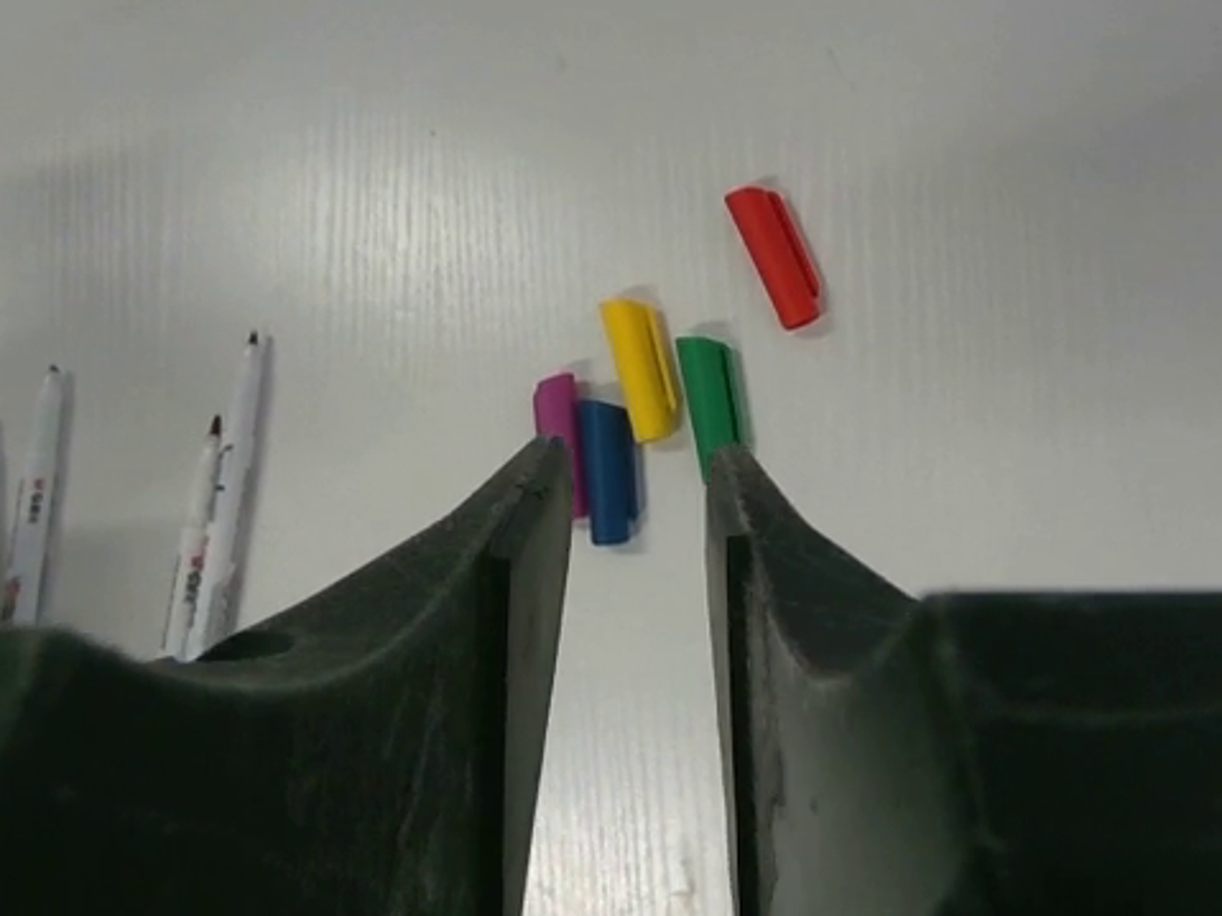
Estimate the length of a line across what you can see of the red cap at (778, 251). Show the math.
Actual size: about 4.1 cm
Endpoints: (748, 186), (810, 321)
Apparent size = sqrt((810 - 748)^2 + (321 - 186)^2) = 149 px
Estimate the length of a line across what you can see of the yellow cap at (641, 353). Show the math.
Actual size: about 4.0 cm
Endpoints: (626, 299), (664, 437)
Apparent size = sqrt((664 - 626)^2 + (437 - 299)^2) = 143 px
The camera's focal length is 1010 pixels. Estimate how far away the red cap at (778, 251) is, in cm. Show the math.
Depth = focal length * actual size / apparent size = 1010 * 4.1 / 149 = 27.8 cm
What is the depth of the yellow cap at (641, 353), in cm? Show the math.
Depth = focal length * actual size / apparent size = 1010 * 4.0 / 143 = 28.3 cm
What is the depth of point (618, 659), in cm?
28.5
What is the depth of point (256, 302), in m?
0.330
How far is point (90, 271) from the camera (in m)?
0.350
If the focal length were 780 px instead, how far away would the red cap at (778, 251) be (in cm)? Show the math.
Depth = focal length * actual size / apparent size = 780 * 4.1 / 149 = 21.5 cm
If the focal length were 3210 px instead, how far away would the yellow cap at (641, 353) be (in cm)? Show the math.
Depth = focal length * actual size / apparent size = 3210 * 4.0 / 143 = 89.8 cm
